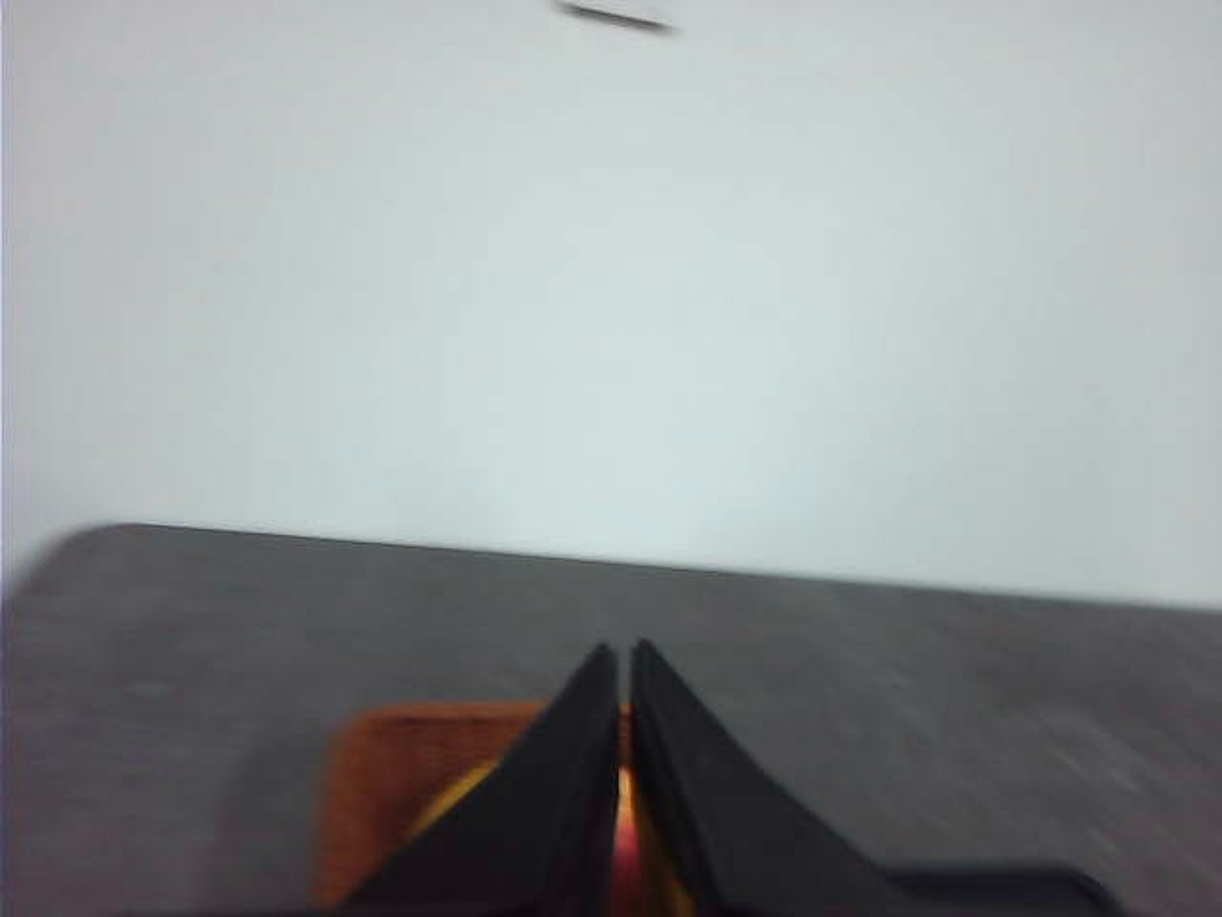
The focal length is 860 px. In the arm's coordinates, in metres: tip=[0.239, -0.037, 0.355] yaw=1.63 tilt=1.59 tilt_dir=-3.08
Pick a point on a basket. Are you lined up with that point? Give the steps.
Basket: pixel (380, 776)
Spot straight below the gripper: below the picture
Error right in the picture ~ -0.095 m
Error up in the picture ~ 0.301 m
Picture right, in the arm's axes = (cos(yaw), sin(yaw)) = (cos(1.63), sin(1.63)) = (-0.059, 0.998)
Picture up, in the arm's axes = (-sin(yaw), cos(yaw)) = (-0.998, -0.059)
Move = error right * picture right + error up * picture up = -0.095 * (-0.059, 0.998) + 0.301 * (-0.998, -0.059) = (-0.295, -0.113) m
Goal = tip + move = (0.239, -0.037) + (-0.295, -0.113) = (-0.056, -0.150) m
Length of the move = sqrt((-0.295)**2 + (-0.113)**2) = 0.316 m
Lined up (within 0.02 m)? 0.316 >= 0.02, so no
